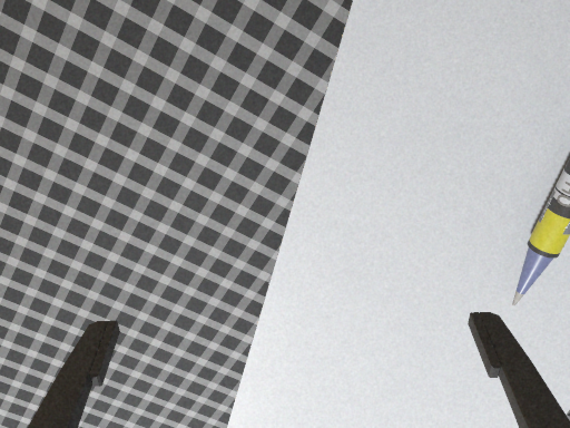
Q: distance between the spot at pixel (140, 123) and the marker at (547, 235)? No need to be exact. 23 cm
Which has the larger distance to the camera, the spot at pixel (311, 78) or the spot at pixel (149, 300)? the spot at pixel (149, 300)
Is the spot at pixel (393, 17) more in the foreground than the marker at (547, 235)? (Y/N) Y
What's the camera depth reading for the spot at pixel (273, 75)? No need to be exact. 28 cm
